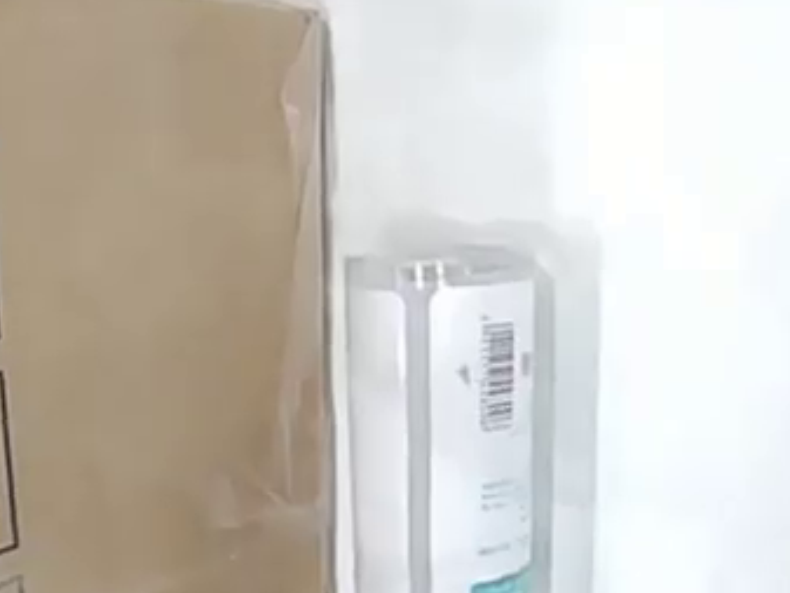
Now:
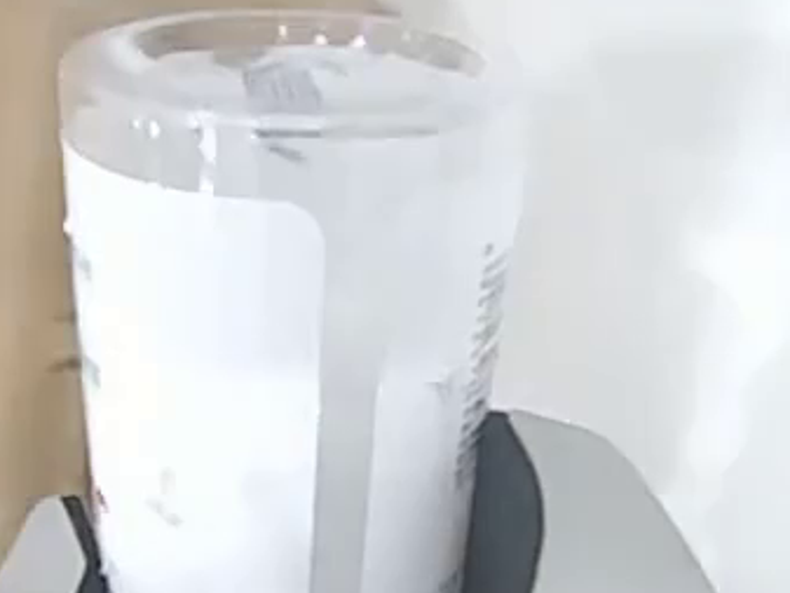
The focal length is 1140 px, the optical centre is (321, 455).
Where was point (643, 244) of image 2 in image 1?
[498, 143]
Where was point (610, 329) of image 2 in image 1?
[483, 234]
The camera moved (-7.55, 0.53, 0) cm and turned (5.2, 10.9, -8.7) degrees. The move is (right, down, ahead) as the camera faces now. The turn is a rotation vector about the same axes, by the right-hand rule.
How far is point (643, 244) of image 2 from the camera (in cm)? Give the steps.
Match in image 1: (498, 143)
Lens distortion: small
Corrected for the turn = (498, 143) rotated by (-5.2, -10.9, 8.7) degrees = (315, 268)
Parallax in x = 315 − 643 = -328 px
Pixels from centre = 315 − 321 = -6 px
Depth = (focal length × move right − pixels from centre × move ahead) ÷ parallax = (1140 × (-7.55) − (-6) × 0) ÷ (-328) = (-8607 − 0) ÷ (-328) = -8607 ÷ (-328) = 26.2 cm
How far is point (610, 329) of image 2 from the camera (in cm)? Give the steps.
Match in image 1: (483, 234)
Lens distortion: small
Corrected for the turn = (483, 234) rotated by (-5.2, -10.9, 8.7) degrees = (288, 352)
Parallax in x = 288 − 610 = -322 px
Pixels from centre = 288 − 321 = -33 px
Depth = (focal length × move right − pixels from centre × move ahead) ÷ parallax = (1140 × (-7.55) − (-33) × 0) ÷ (-322) = (-8607 − 0) ÷ (-322) = -8607 ÷ (-322) = 26.7 cm
